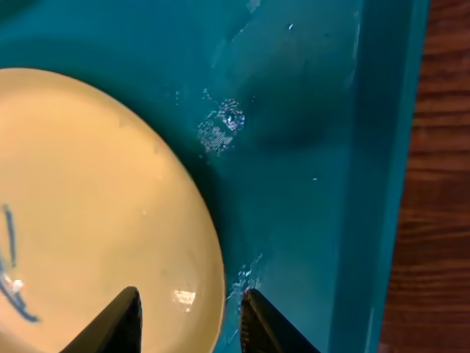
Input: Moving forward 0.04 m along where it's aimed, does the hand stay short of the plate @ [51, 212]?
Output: Yes
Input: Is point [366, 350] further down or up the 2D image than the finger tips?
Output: Down
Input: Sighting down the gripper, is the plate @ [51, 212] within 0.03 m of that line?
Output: No
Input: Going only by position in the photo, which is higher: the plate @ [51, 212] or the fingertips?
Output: The plate @ [51, 212]
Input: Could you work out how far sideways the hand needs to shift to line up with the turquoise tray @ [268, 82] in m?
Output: 0.032 m to the right
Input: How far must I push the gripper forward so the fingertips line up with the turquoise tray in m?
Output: 0.069 m
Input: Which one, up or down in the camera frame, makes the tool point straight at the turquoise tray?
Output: Up
